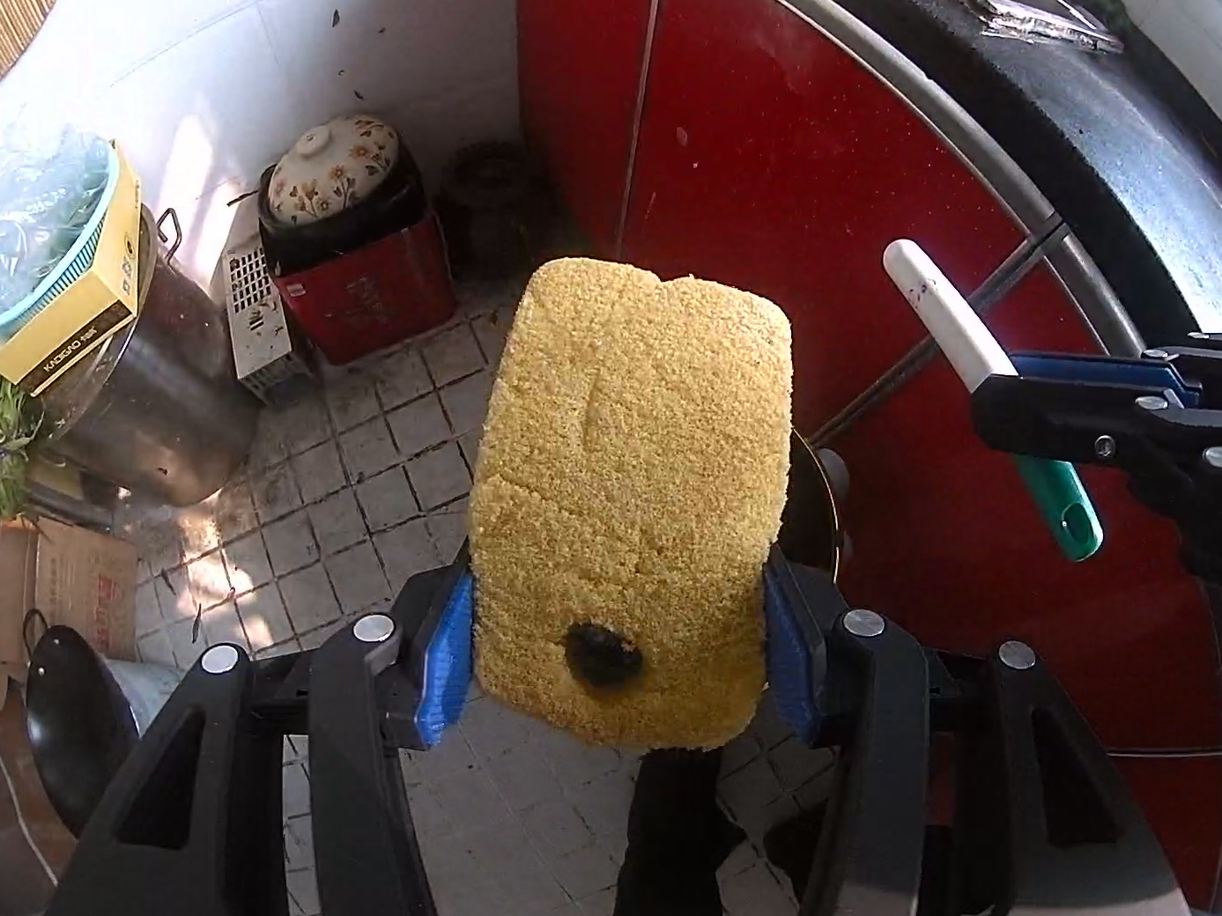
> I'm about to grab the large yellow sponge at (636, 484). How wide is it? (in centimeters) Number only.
6.0
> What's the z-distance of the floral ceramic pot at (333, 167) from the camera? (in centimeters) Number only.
65.9
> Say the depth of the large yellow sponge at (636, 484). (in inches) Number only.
4.0
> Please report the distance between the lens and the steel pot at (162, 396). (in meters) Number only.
0.586
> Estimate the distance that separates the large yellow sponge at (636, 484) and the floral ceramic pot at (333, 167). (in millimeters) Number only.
767
